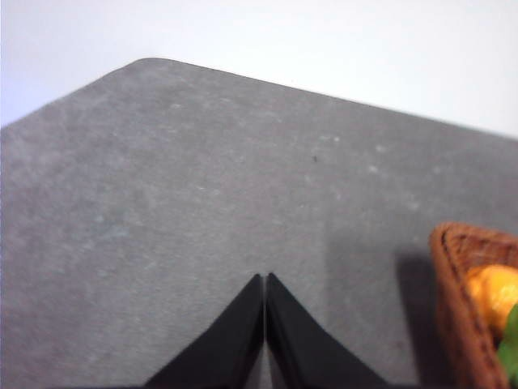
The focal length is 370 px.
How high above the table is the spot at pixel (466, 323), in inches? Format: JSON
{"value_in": 2.5}
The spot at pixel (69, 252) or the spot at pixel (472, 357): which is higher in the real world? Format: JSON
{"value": "spot at pixel (472, 357)"}
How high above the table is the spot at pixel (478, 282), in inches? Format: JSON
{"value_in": 2.1}
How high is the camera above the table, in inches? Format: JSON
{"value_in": 8.4}
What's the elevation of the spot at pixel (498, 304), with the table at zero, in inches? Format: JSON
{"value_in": 2.1}
